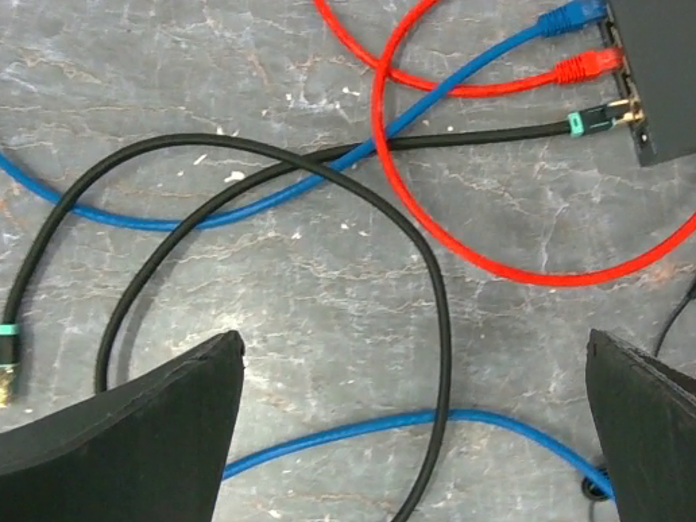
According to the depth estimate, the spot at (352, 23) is thirty-three centimetres from the camera.
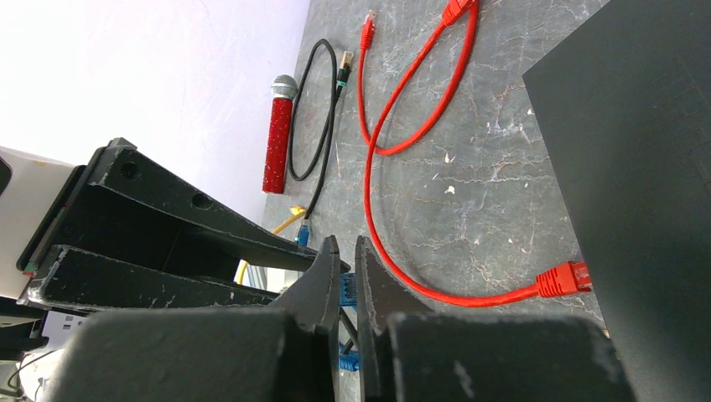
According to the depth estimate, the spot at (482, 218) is twenty-three centimetres from the camera.
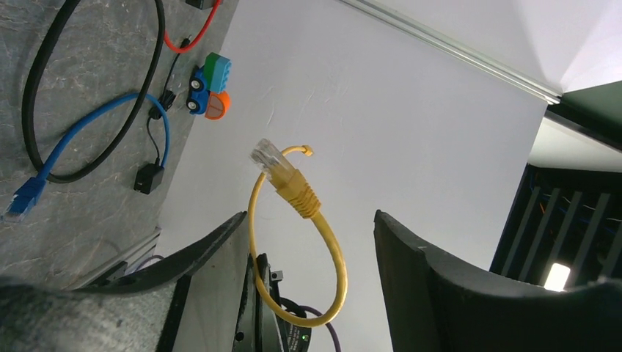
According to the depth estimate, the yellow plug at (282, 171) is fifteen centimetres from the camera.
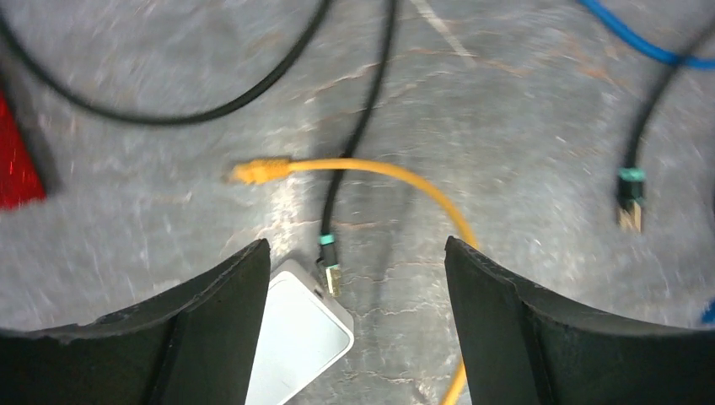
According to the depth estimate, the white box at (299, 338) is twenty-four centimetres from the camera.
